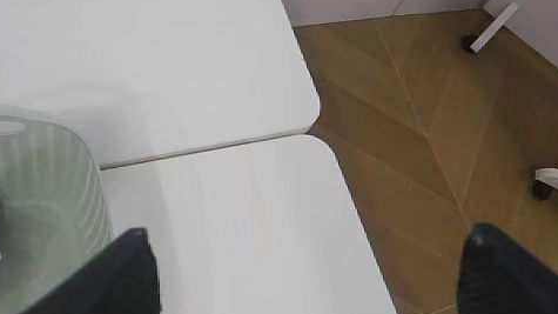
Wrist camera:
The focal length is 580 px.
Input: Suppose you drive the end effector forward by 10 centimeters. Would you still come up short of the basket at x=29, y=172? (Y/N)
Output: Y
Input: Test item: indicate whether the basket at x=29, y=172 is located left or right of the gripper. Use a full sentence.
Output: To grasp the basket at x=29, y=172, the jaws have to slide left.
